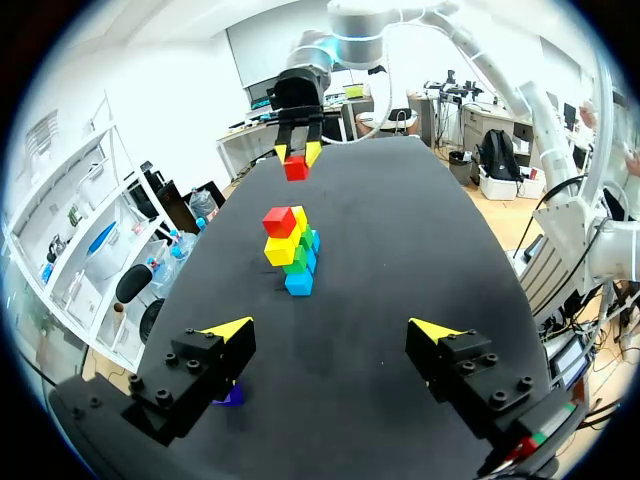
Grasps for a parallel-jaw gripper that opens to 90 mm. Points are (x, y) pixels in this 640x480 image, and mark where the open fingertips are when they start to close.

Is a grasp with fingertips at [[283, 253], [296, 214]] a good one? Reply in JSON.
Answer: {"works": true}

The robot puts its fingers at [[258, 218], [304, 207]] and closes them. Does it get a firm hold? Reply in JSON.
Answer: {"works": false, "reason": "misses"}

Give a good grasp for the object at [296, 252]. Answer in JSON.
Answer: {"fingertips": [[261, 231], [312, 220]]}

